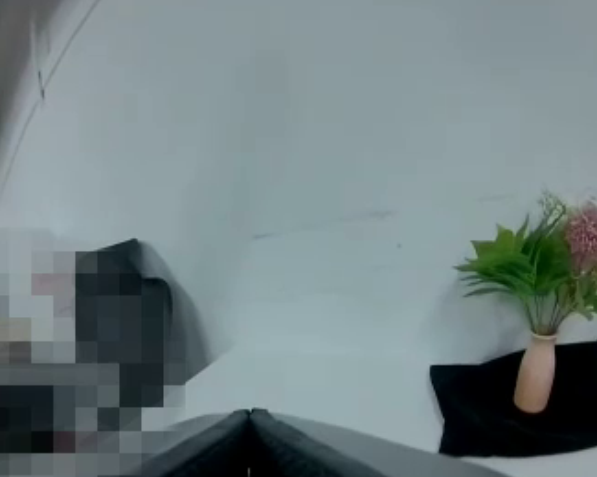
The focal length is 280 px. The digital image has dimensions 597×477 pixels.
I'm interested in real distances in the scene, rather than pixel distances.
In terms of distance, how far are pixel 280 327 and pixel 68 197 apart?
1.23 meters

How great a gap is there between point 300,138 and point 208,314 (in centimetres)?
55.0

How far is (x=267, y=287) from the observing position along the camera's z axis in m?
0.66

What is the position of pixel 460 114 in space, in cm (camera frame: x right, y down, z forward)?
(27.2, -20.9, 43.1)

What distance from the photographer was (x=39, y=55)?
1.06 metres

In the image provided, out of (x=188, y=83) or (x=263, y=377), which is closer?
(x=263, y=377)

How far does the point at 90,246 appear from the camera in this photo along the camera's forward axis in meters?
1.05

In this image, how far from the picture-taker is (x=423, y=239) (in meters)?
0.49

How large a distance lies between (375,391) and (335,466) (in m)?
0.47

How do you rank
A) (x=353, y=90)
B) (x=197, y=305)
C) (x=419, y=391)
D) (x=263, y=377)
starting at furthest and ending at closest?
(x=197, y=305)
(x=263, y=377)
(x=353, y=90)
(x=419, y=391)

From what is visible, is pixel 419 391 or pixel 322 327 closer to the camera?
pixel 419 391

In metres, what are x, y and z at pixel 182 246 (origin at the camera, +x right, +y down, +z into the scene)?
(-0.337, 0.020, 0.763)

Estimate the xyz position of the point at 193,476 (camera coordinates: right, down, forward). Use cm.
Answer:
(-3.0, 7.2, 6.2)

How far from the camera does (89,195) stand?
0.98 meters

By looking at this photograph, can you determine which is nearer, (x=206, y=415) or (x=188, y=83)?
(x=206, y=415)

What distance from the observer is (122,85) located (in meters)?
0.77

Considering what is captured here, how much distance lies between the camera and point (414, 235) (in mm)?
496

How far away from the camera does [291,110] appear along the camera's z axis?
0.56 metres

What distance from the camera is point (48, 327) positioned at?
1016 millimetres

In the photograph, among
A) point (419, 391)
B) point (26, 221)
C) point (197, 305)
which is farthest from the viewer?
point (26, 221)

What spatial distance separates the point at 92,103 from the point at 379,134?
1.06 meters

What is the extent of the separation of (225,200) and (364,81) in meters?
0.40

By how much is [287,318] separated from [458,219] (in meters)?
0.42
